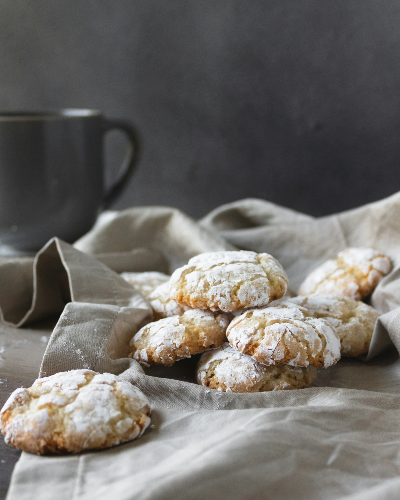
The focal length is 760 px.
If you measured the mug handle located at (127, 160) with a tape, what would you get along its longest side in millimeters?
Answer: 63
Ignoring perspective, which is bigger, the stack of cookie located at (260, 318) or the crinkle cookie located at (248, 373)?
Answer: stack of cookie
Need the closer of the mug handle located at (127, 160) and the crinkle cookie located at (248, 373) to the camera.
Answer: crinkle cookie
In this picture, how far from the camera is the stack of cookie located at (260, 318) in millimeters?
Answer: 327
